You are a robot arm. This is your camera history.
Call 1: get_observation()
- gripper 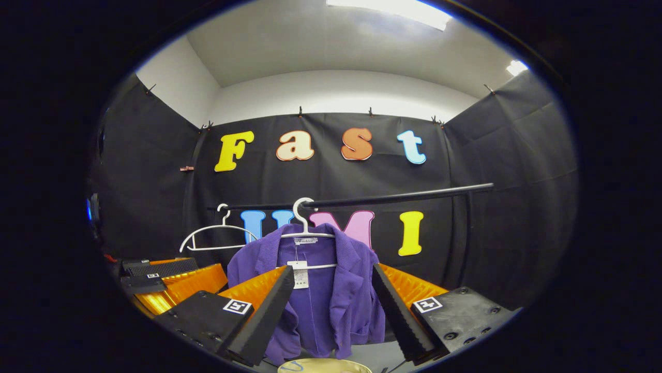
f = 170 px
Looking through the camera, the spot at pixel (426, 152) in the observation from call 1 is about one hundred one centimetres away.
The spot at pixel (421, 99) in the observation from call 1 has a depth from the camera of one hundred fifty-four centimetres.
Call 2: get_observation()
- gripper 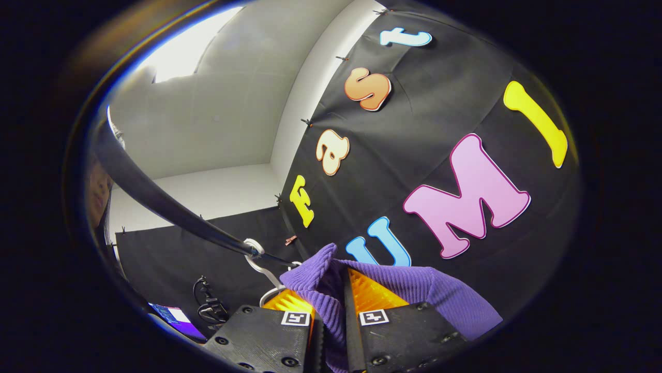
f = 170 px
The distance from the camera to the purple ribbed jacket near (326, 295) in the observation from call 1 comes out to thirty-three centimetres.
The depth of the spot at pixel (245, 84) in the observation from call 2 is one hundred thirty-seven centimetres.
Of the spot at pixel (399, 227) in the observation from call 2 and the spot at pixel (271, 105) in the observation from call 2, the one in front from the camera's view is the spot at pixel (399, 227) in the observation from call 2.
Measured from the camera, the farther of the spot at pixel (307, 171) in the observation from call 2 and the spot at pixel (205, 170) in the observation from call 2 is the spot at pixel (205, 170) in the observation from call 2.
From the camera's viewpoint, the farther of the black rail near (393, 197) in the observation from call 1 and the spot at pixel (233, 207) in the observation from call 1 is the spot at pixel (233, 207) in the observation from call 1.
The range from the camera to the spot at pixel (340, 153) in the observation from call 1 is ninety-six centimetres.
